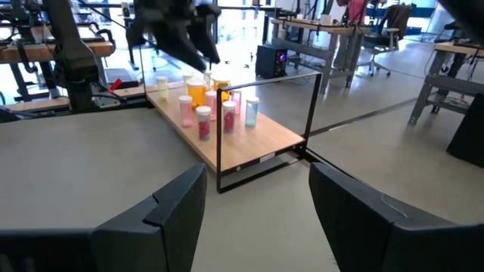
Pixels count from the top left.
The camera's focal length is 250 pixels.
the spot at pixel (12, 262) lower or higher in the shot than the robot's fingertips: lower
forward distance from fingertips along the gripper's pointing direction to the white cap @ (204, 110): 34.3 cm
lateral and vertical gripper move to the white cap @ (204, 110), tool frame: 7.8 cm to the left, 6.2 cm down
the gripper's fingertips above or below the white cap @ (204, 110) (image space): below
